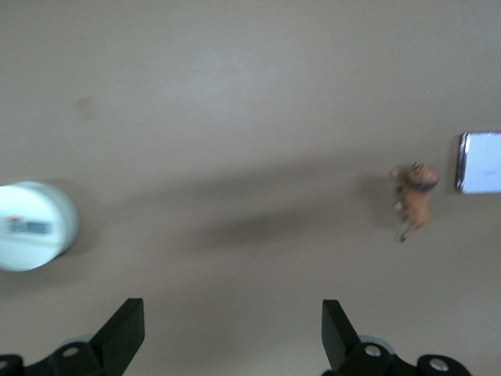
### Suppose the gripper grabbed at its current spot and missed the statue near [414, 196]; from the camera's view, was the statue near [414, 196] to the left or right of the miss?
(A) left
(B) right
B

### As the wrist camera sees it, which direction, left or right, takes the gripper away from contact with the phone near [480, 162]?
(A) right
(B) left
B

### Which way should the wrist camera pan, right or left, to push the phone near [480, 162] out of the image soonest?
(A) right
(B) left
B

